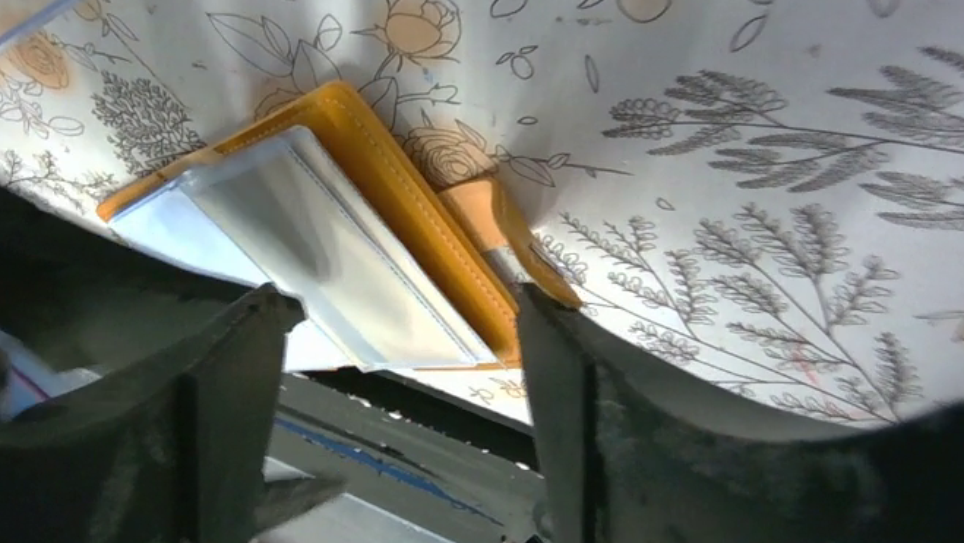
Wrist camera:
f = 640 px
* **the orange folding card holder at pixel 331,111 forward separation from fingertips along the approach axis:** 4 cm
